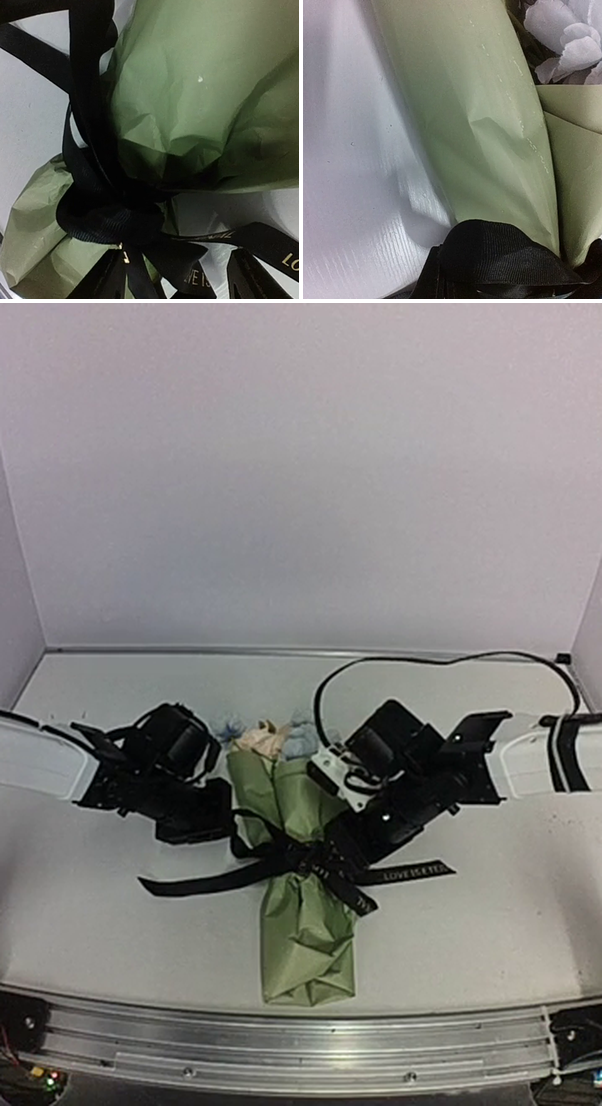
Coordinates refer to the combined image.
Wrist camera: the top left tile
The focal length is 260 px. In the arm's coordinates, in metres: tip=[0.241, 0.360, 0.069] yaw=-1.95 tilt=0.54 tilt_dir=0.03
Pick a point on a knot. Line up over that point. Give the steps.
Knot: at (111, 214)
Going straight down, the gripper lands at: (203, 213)
Error right in the image ≈ -0.029 m
Error up in the image ≈ 0.018 m
Image right, in the arm's axes = (cos(yaw), sin(yaw)) = (cos(-1.95), sin(-1.95)) = (-0.370, -0.929)
Image up, in the arm's axes = (-sin(yaw), cos(yaw)) = (0.929, -0.370)
Move = error right × image right + error up × image up = -0.029 × (-0.370, -0.929) + 0.018 × (0.929, -0.370) = (0.027, 0.020) m
Goal = tip + move = (0.241, 0.360) + (0.027, 0.020) = (0.268, 0.380) m
Length of the move = √(0.027² + 0.020²) = 0.034 m
Lined up to begin with (within 0.02 m)? 0.034 ≥ 0.02, so no
